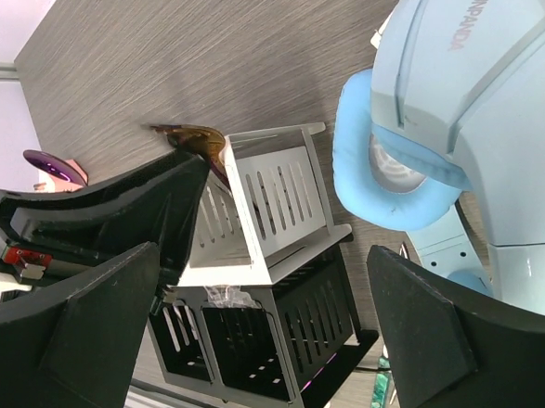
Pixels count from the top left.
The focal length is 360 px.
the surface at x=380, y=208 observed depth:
10.3 inches
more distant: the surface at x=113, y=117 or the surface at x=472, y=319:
the surface at x=113, y=117
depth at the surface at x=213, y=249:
12.9 inches
